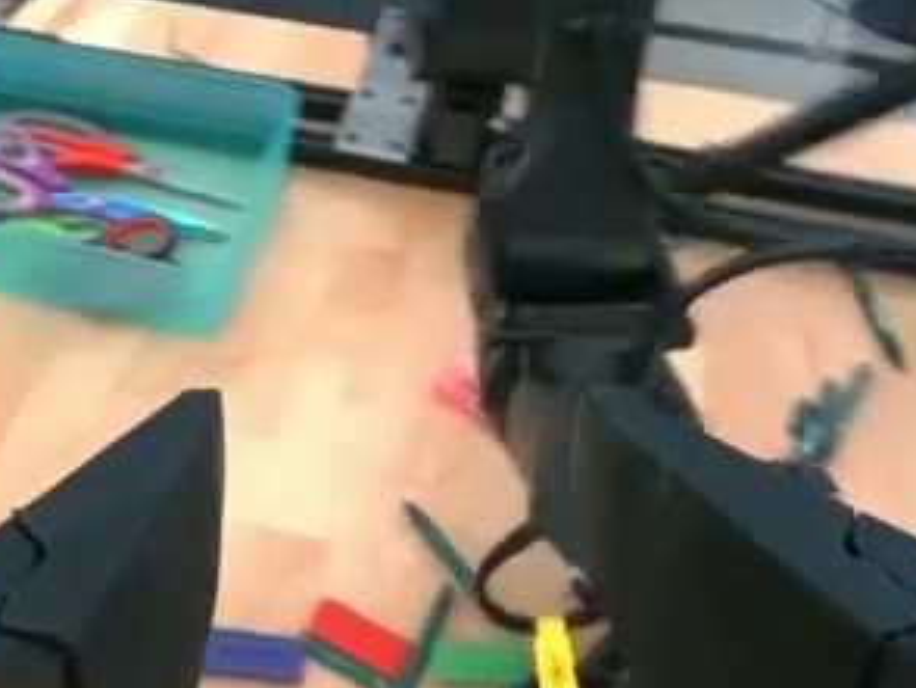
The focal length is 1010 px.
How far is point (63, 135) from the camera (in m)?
0.714
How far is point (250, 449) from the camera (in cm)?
55.3
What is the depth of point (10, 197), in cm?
66.5
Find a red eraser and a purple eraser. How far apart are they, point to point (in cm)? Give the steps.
Red eraser: pixel (344, 630), depth ≈ 47.5 cm
Purple eraser: pixel (247, 655), depth ≈ 46.5 cm
Gap in the image plane ≈ 4.6 cm
Depth gap = 47.5 − 46.5 = 1.0 cm
Straight-line distance = √(gap in the image plane² + depth gap²) = √(4.6² + 1.0²) = 4.7 cm
